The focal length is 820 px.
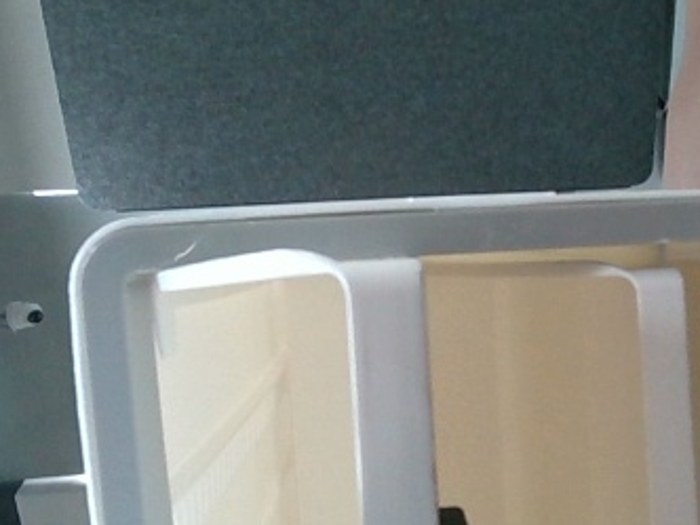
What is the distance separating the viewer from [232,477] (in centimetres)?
26.4

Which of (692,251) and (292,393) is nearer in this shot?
(692,251)

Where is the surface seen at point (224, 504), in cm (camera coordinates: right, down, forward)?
(-3.7, 7.4, 25.5)

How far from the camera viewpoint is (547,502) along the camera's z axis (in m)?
0.23

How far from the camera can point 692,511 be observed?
0.19 m

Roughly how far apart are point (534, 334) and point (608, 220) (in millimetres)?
48

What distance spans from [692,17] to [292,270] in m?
0.50

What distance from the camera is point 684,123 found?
586mm

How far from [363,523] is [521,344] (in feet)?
0.34

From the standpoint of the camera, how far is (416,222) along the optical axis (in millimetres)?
192

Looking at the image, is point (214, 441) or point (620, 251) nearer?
point (620, 251)

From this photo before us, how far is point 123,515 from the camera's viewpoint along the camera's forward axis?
0.653ft

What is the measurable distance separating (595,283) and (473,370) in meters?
0.04

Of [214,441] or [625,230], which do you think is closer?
[625,230]

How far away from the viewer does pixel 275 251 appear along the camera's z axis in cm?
18.4

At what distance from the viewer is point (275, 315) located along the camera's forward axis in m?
0.30

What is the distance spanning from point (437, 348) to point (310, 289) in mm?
70

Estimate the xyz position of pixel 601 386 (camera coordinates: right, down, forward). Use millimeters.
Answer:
(69, 34, 217)

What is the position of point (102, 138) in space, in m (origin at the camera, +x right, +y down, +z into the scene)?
(-0.778, -0.397, 2.752)

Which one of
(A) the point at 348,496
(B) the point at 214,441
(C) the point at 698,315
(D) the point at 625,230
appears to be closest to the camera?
(D) the point at 625,230

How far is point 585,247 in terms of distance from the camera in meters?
0.19

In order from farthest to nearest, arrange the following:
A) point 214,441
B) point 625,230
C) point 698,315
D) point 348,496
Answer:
point 348,496 > point 214,441 > point 698,315 > point 625,230

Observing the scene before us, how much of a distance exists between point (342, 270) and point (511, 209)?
2.41 inches
